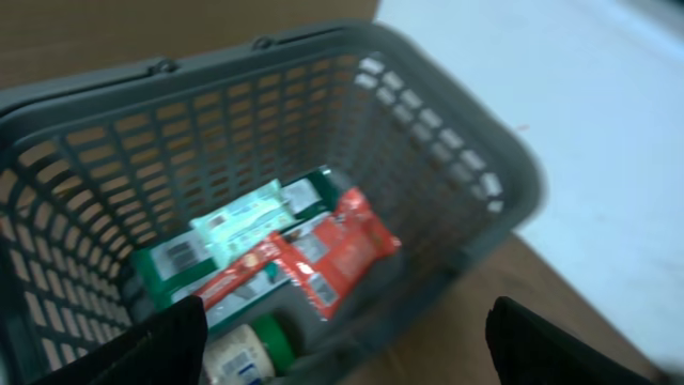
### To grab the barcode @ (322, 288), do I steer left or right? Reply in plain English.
Going by the photo, left.

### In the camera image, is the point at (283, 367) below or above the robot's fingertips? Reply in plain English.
The point at (283, 367) appears below the robot's fingertips in the camera image.

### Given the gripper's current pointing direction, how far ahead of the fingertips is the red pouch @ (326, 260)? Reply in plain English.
About 31.2 centimetres.

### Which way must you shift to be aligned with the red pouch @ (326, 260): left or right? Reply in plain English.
Left, that's it.

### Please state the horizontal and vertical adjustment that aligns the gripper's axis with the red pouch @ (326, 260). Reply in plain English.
Shift 2.4 centimetres to the left and 21.7 centimetres down.

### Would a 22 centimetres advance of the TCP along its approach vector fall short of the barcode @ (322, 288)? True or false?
True.

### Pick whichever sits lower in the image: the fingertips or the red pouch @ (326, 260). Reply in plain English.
In the image, the fingertips appear lower than the red pouch @ (326, 260).

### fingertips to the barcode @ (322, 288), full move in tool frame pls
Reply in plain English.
Using the gripper's own axes, the move from the fingertips to the barcode @ (322, 288) is 2.9 centimetres to the left, 24.0 centimetres down and 28.3 centimetres forward.

